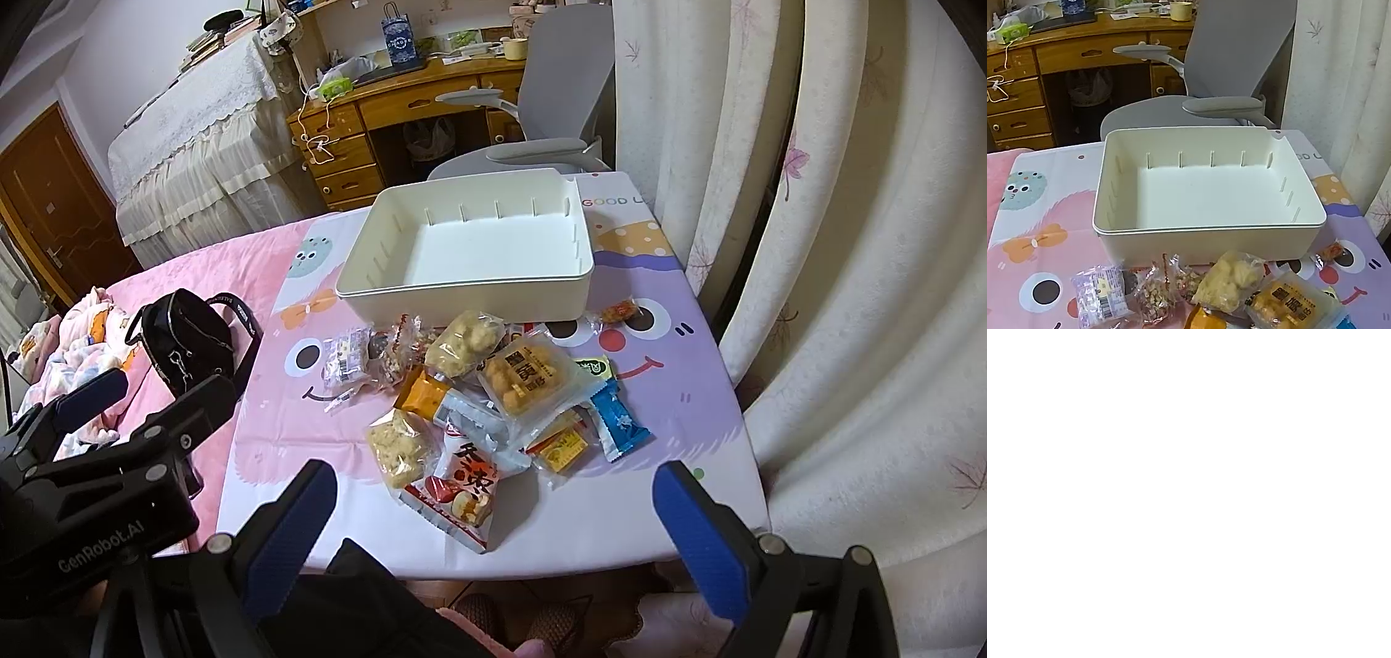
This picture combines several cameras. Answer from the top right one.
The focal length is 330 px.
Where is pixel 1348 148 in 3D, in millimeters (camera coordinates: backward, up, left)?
(-636, 49, -326)

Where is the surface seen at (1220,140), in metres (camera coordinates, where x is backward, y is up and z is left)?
(-0.628, 0.045, -0.058)

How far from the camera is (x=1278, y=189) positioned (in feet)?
2.002

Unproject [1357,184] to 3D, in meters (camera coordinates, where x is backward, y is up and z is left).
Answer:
(-0.600, -0.021, -0.329)

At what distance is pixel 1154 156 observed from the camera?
2.075 feet

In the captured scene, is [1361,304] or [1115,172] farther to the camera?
[1115,172]

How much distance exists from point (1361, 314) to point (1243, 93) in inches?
29.81

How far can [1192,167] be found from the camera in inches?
25.61

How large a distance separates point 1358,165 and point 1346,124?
97mm

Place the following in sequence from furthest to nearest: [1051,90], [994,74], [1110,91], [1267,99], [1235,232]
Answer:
[1110,91]
[1051,90]
[994,74]
[1267,99]
[1235,232]

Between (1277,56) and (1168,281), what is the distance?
0.757 meters

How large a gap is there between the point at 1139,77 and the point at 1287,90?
3.756ft

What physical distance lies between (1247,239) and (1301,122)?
0.543 meters

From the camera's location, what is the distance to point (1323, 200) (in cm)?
60.1

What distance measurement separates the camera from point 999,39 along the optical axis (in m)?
1.314

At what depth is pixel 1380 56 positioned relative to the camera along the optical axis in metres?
0.482

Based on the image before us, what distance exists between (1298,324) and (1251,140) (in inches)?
14.58

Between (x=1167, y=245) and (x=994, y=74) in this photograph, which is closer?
(x=1167, y=245)

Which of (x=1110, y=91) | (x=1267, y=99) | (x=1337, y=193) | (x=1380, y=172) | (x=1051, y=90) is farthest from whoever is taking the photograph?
(x=1110, y=91)

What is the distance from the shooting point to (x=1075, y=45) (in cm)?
135.5

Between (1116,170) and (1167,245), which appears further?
(1116,170)

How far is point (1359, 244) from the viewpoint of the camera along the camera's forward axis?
1.698 feet

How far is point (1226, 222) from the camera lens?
542 mm
